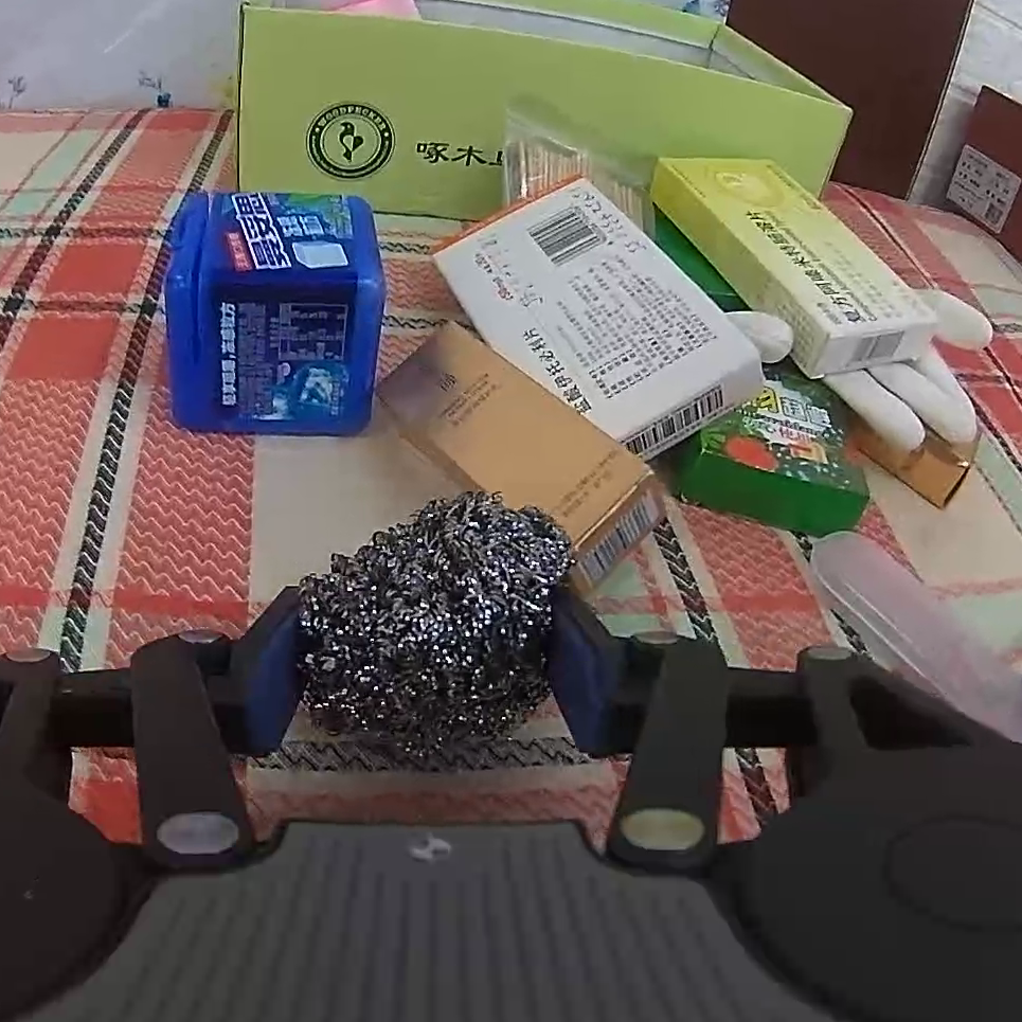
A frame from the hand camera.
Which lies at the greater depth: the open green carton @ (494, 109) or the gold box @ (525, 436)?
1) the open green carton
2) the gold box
1
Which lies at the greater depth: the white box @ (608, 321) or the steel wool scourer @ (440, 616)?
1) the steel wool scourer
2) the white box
2
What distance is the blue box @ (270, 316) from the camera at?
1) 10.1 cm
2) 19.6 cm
2
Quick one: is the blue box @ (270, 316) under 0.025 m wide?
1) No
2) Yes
1
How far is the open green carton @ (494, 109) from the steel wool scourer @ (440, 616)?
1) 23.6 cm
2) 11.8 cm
1
